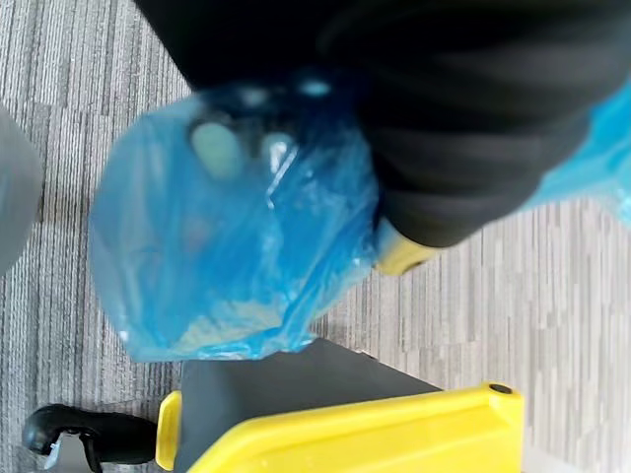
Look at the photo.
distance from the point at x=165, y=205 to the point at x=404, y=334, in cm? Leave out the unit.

74.1

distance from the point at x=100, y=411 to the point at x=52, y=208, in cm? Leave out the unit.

32.4

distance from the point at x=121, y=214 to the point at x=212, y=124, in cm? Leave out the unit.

3.6

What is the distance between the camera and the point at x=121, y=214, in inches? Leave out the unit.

3.3

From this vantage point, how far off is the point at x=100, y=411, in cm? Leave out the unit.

47.3

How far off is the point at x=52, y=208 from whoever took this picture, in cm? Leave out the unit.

45.5

